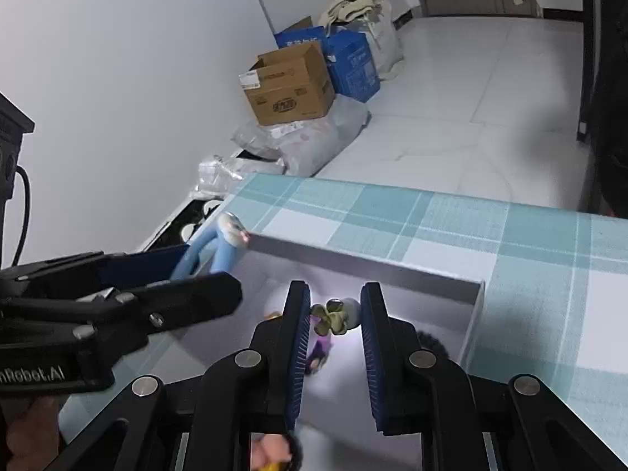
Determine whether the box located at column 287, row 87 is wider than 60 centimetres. no
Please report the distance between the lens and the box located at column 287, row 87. 1.075 metres
